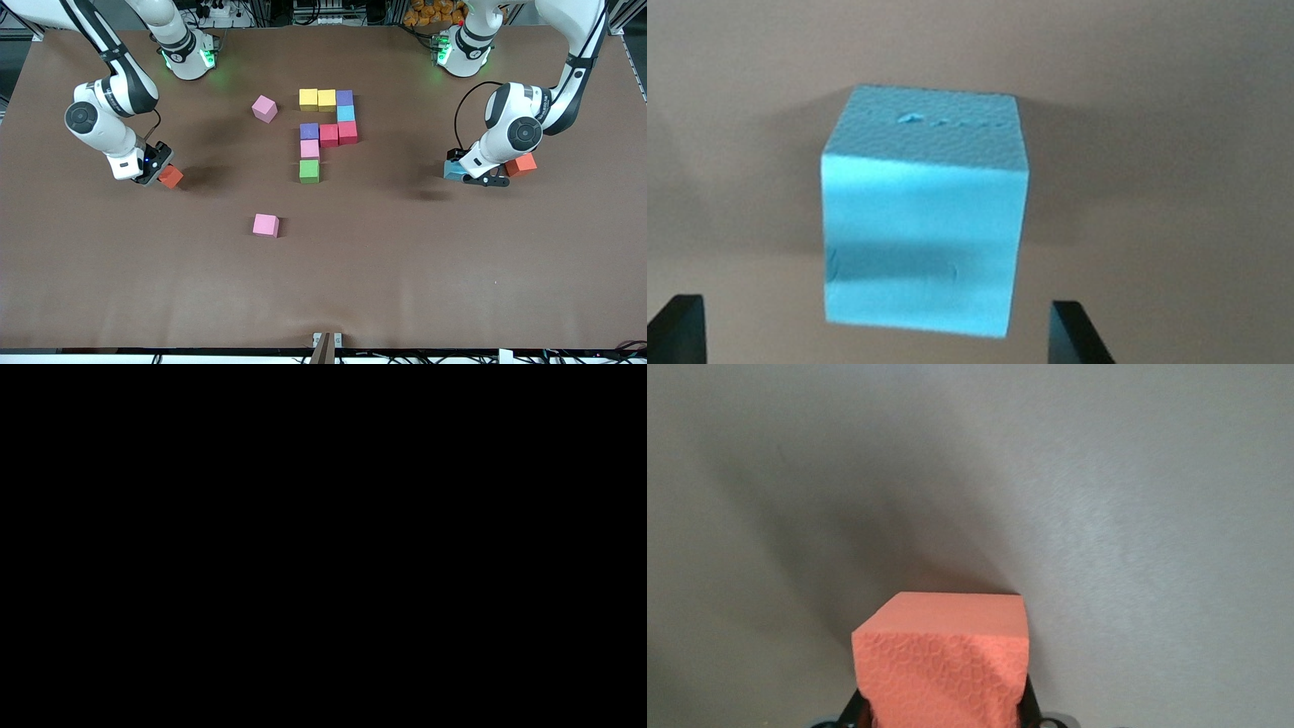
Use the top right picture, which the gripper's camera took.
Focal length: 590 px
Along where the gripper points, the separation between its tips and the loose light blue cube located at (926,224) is 11 millimeters.
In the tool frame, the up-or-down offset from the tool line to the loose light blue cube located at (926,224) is 28 millimeters up.
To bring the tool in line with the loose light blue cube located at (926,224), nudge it right.
